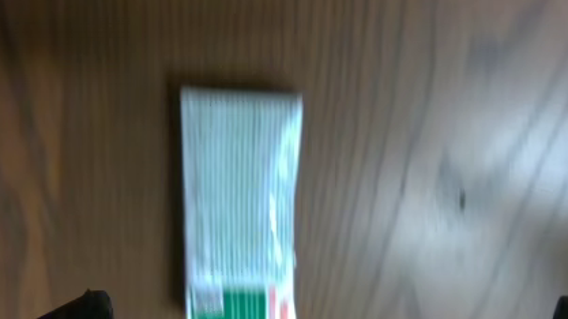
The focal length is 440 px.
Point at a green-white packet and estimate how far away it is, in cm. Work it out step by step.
Pixel: (240, 221)
Edge pixels: (184, 222), (293, 222)
Apparent size = 293 - 184 = 109 px
Real size ≈ 4.7 cm
Depth = focal length × real size / apparent size = 440 × 4.7 / 109 = 19.0 cm
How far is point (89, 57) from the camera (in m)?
0.190
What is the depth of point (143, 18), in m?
0.189
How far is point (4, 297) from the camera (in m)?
0.215
